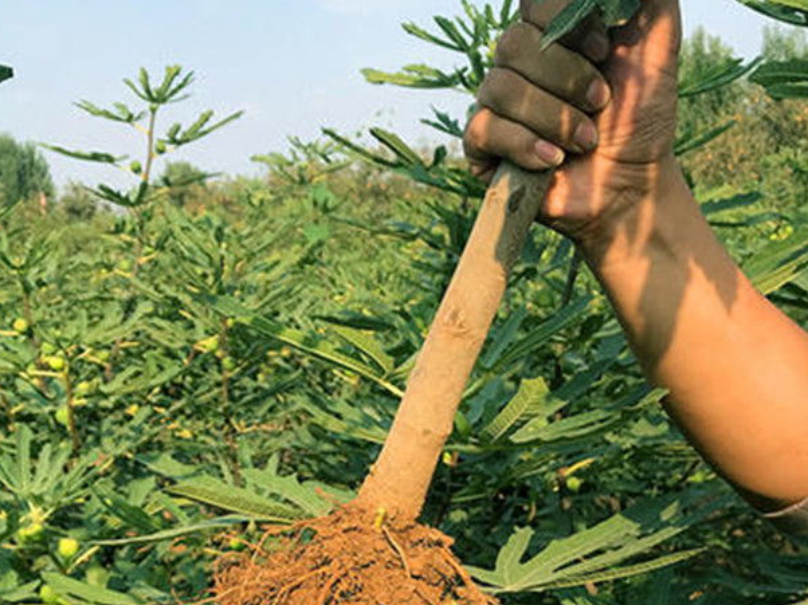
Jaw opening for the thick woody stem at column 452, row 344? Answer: 27 mm
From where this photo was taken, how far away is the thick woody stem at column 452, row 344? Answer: 797 mm
